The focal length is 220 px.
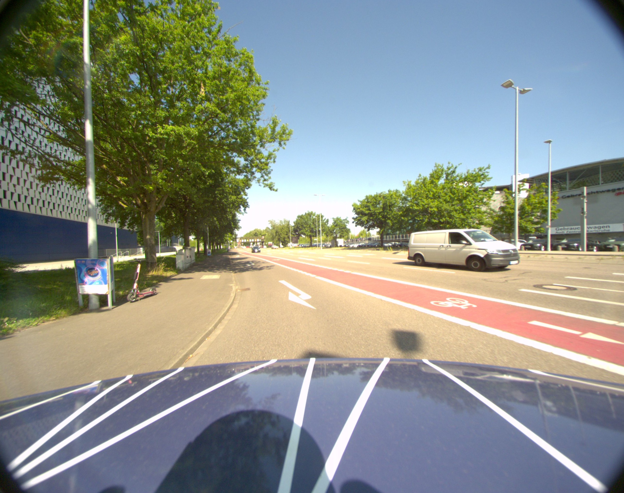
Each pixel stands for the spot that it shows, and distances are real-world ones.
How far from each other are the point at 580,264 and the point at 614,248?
1321 centimetres

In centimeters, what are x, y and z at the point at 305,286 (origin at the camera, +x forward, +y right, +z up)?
(899, -32, -154)

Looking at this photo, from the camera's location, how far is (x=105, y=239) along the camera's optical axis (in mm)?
33476

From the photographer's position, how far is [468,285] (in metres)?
7.67

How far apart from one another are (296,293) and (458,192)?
30300 mm

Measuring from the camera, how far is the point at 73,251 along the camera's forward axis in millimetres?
26604

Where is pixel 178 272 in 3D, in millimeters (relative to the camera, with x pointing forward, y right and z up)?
(13887, -8541, -1506)

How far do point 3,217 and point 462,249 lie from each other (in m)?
34.0

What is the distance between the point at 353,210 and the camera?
4295cm

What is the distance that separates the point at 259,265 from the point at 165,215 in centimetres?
985

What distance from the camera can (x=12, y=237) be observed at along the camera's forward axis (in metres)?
19.1

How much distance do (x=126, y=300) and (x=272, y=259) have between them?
19043mm

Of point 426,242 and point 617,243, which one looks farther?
point 617,243

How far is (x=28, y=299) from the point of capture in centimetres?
675

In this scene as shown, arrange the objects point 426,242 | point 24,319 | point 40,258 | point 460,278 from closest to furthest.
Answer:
point 24,319
point 460,278
point 426,242
point 40,258

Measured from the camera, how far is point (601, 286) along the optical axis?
6.65 m

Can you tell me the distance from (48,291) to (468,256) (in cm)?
1680

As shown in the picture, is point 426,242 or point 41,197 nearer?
point 426,242

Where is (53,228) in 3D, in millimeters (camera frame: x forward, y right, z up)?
(23670, -28070, 2253)

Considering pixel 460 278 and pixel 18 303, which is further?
pixel 460 278

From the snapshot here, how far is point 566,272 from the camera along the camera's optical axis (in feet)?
29.8

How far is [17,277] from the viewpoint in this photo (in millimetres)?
6689

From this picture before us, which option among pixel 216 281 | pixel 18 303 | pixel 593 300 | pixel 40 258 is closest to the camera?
pixel 593 300
